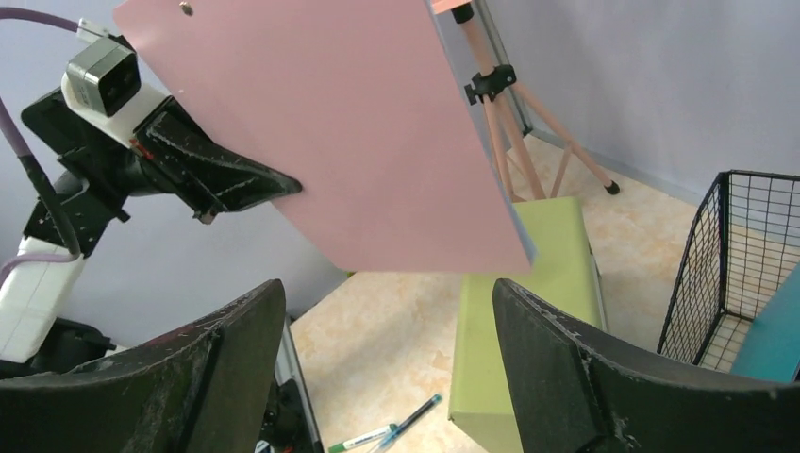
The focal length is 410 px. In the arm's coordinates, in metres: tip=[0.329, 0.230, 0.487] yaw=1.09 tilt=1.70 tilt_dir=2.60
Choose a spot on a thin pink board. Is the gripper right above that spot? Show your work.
Thin pink board: at (312, 82)
Spot straight below the gripper: below the picture
Error right in the picture ≈ -0.039 m
Error up in the picture ≈ 0.152 m
Picture right, in the arm's axes = (cos(yaw), sin(yaw)) = (cos(1.09), sin(1.09)) = (0.462, 0.887)
Picture up, in the arm's axes = (-sin(yaw), cos(yaw)) = (-0.887, 0.462)
Move = error right * picture right + error up * picture up = -0.039 * (0.462, 0.887) + 0.152 * (-0.887, 0.462) = (-0.153, 0.036) m
Target = tip + move = (0.329, 0.230) + (-0.153, 0.036) = (0.176, 0.266) m
Length of the move = sqrt((-0.153)^2 + 0.036^2) = 0.157 m
Lined up (within 0.02 m)? 0.157 >= 0.02, so no
